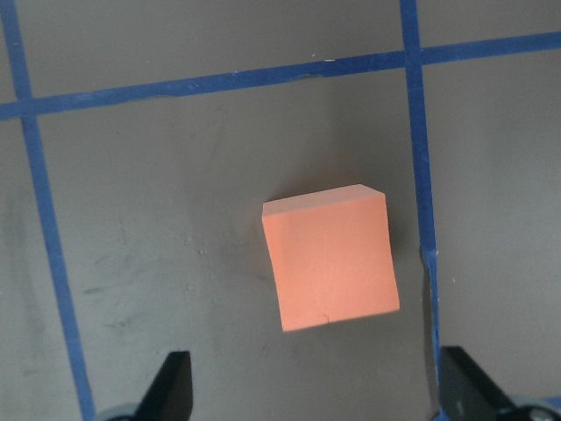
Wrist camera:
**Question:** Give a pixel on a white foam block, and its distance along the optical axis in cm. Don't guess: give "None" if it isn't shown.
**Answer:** None

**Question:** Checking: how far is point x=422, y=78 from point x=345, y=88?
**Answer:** Approximately 4.6 cm.

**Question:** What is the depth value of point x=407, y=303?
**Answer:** Approximately 26.6 cm.

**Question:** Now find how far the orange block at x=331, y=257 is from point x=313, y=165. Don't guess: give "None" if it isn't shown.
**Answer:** Approximately 7.0 cm.

